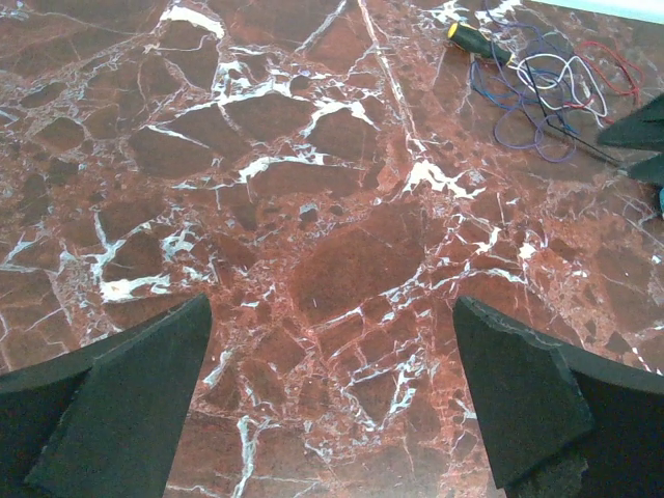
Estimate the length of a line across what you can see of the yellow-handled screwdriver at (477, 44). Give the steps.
True span ≈ 8.3 cm
Opposite edges: (451, 27), (507, 64)
Apparent span = √((507 − 451)² + (64 − 27)²) = 67 px
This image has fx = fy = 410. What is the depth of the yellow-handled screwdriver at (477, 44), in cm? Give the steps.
Depth = focal length × true span / apparent span = 410 × 8.3 / 67 = 50.8 cm
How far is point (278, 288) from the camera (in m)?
0.344
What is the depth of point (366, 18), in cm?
47.5
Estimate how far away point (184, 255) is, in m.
0.334
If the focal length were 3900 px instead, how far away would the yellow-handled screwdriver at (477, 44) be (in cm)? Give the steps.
Depth = focal length × true span / apparent span = 3900 × 8.3 / 67 = 483.1 cm
